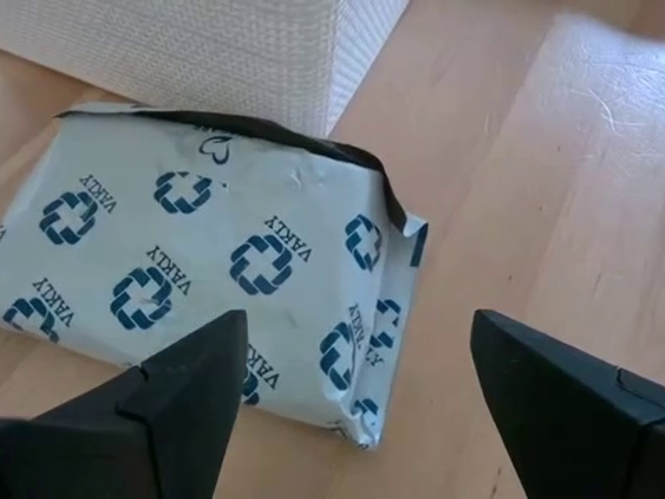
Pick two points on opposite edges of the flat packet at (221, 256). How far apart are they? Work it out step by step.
Real size: about 18.4 cm
Endpoints: (17, 196), (408, 311)
Apparent size = sqrt((408 - 17)^2 + (311 - 196)^2) = 408 px
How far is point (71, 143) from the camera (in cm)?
20.3
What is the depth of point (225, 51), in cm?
20.4
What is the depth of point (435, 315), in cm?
21.4
